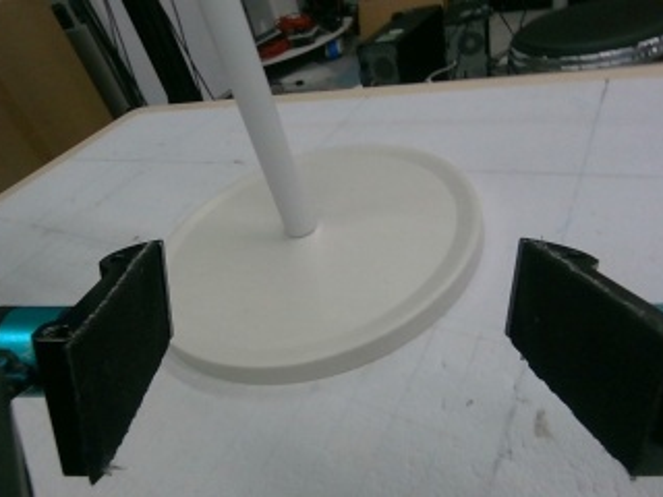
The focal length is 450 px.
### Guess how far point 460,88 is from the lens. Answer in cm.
Around 40.4 cm.

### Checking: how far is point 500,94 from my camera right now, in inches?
Around 14.8 in.

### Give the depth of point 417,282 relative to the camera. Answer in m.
Around 0.216 m.

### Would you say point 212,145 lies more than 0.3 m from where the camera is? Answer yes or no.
Yes.

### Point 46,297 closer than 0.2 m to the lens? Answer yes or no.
No.

